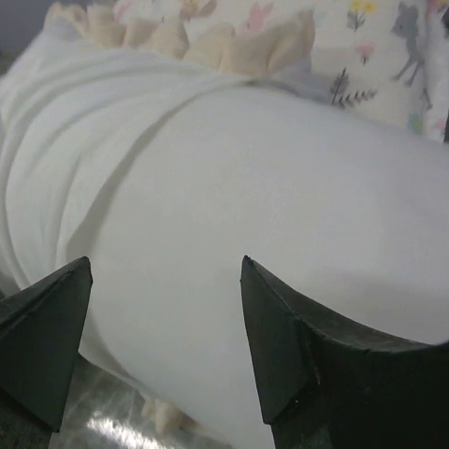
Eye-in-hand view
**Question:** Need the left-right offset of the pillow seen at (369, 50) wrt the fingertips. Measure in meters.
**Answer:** It comes to 0.213 m right.

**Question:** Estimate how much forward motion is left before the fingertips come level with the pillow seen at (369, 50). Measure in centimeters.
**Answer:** 31.7 cm or so.

